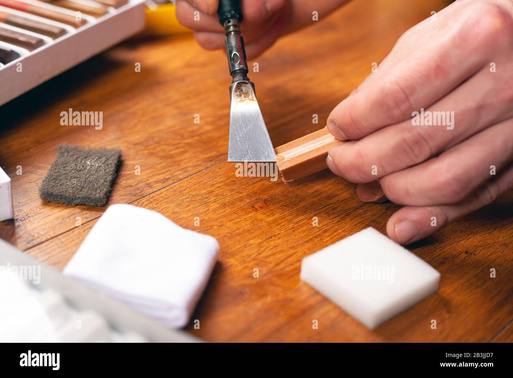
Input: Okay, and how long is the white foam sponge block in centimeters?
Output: Taking its longest dimension, the white foam sponge block measures about 6.5 cm.
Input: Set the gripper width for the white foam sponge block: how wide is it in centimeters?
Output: To grasp the white foam sponge block, the gripper must open about 4.4 cm.
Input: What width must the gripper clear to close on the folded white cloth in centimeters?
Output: Measured across, the folded white cloth comes to 6.0 cm.
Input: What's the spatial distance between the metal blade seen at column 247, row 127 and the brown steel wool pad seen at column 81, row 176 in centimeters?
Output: A string stretched from the metal blade seen at column 247, row 127 to the brown steel wool pad seen at column 81, row 176 would measure 9.6 cm.
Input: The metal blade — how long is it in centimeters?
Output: The true length of the metal blade, not its pixel size, is 4.4 cm.
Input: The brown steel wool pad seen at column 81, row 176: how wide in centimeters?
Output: The brown steel wool pad seen at column 81, row 176 has a width of 4.8 cm.
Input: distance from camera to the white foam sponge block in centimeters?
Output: The depth of the white foam sponge block is 34.1 cm.
